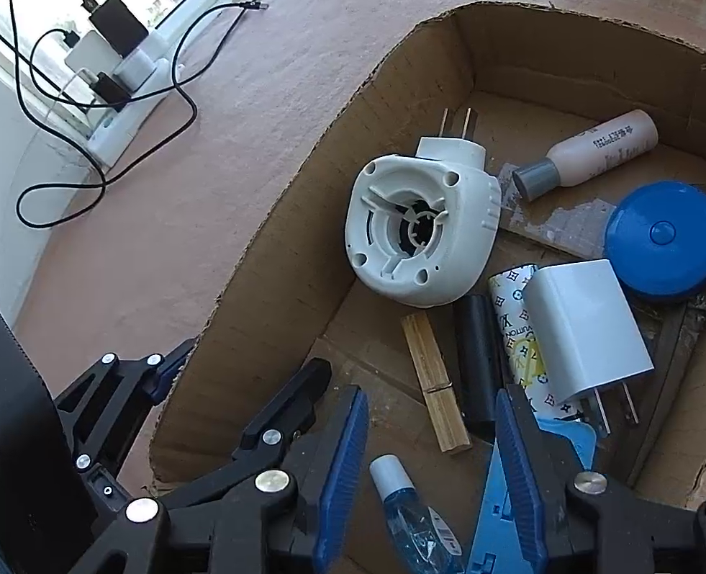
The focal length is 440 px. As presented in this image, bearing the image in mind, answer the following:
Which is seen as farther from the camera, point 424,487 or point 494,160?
point 494,160

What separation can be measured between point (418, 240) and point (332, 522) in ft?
0.396

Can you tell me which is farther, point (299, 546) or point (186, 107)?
point (186, 107)

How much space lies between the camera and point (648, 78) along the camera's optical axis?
145 mm

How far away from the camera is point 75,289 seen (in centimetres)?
35.1

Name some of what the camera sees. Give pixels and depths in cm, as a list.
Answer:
- white charger (587, 330): 13.2 cm
- round blue lid (666, 233): 13.4 cm
- wooden clothespin (436, 388): 16.6 cm
- pale pink bottle (594, 150): 16.1 cm
- black cylinder (477, 359): 16.3 cm
- small blue bottle (418, 525): 13.6 cm

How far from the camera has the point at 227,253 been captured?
0.881 ft

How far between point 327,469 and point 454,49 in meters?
0.204

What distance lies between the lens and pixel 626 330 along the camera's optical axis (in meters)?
0.132

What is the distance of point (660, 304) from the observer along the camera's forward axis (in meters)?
0.144

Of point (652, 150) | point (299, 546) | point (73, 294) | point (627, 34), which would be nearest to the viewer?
point (299, 546)

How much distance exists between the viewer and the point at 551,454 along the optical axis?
82 millimetres

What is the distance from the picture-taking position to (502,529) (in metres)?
0.135

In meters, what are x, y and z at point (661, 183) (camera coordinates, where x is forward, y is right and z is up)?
(0.142, 0.120, 0.042)

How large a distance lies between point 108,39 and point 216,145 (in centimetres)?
21.1

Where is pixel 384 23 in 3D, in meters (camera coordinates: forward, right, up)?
(0.293, 0.016, 0.198)

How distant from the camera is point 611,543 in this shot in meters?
0.054

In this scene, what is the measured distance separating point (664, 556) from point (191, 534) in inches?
3.46
